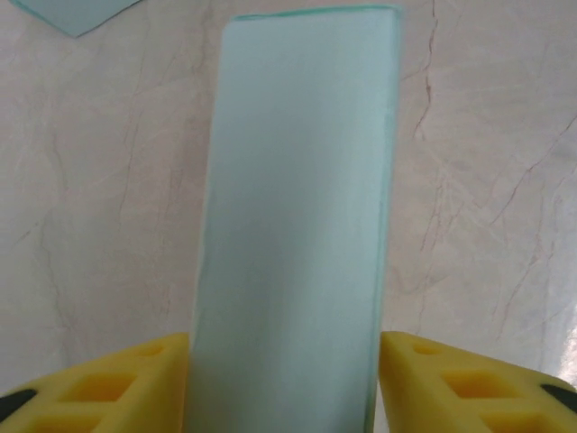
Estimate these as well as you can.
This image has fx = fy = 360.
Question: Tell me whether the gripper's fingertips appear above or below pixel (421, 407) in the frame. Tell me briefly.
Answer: The gripper's fingertips appear above pixel (421, 407) in the frame.

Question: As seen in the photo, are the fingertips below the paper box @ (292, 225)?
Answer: Yes.

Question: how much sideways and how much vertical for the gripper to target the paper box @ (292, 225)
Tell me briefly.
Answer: About 1mm to the right and 37mm up.

